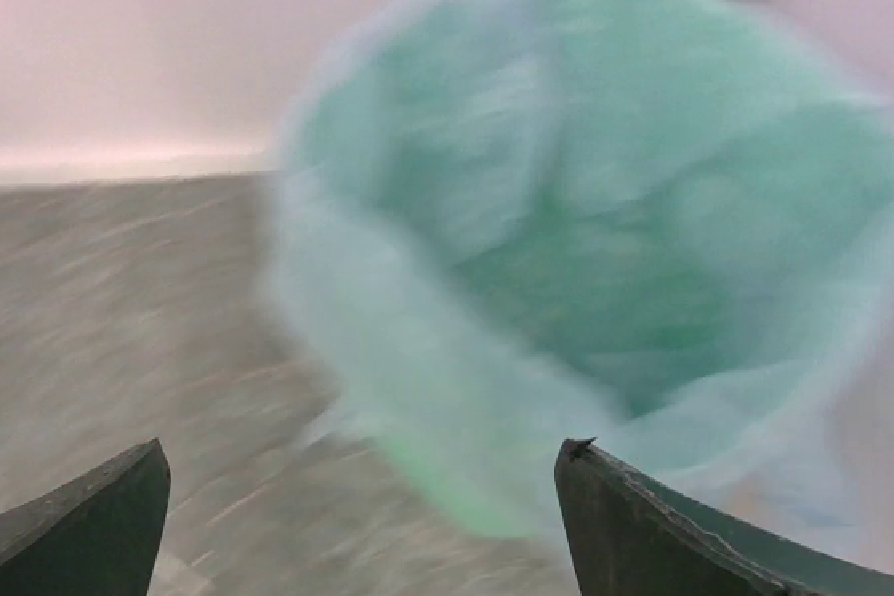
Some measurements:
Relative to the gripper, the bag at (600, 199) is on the right.
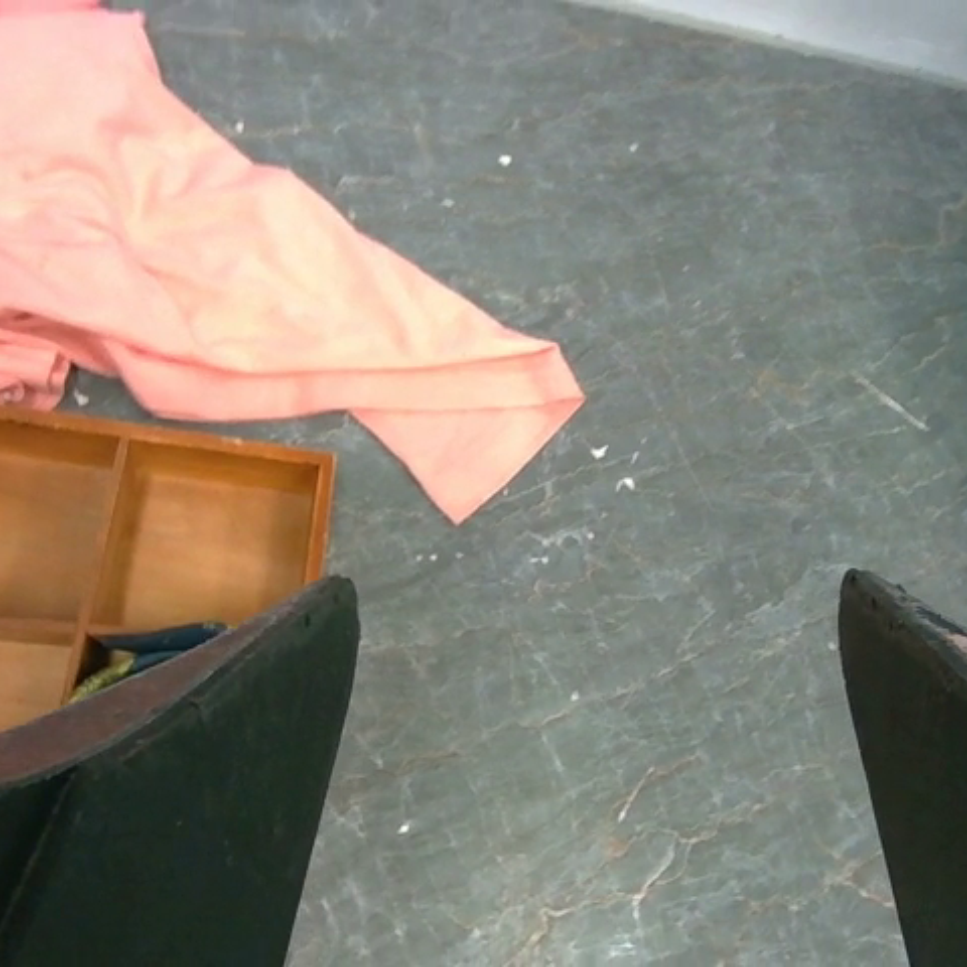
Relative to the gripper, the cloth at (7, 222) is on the left.
